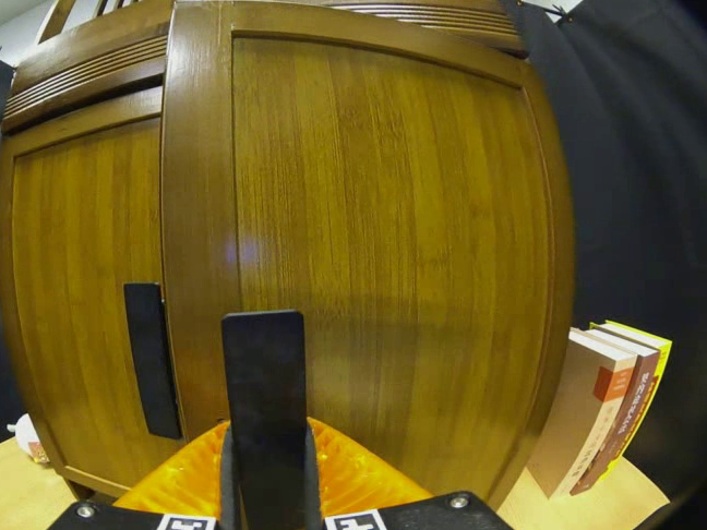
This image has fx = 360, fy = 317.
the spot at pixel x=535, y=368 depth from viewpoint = 24.7 cm
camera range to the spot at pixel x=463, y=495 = 7.2 cm
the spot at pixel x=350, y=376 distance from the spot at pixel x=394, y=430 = 6.1 cm
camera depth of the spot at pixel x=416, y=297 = 20.0 cm
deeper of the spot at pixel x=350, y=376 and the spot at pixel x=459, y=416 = the spot at pixel x=459, y=416
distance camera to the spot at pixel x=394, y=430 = 20.7 cm
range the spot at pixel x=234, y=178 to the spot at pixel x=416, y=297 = 12.4 cm
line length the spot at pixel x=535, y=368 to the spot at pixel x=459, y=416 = 7.8 cm
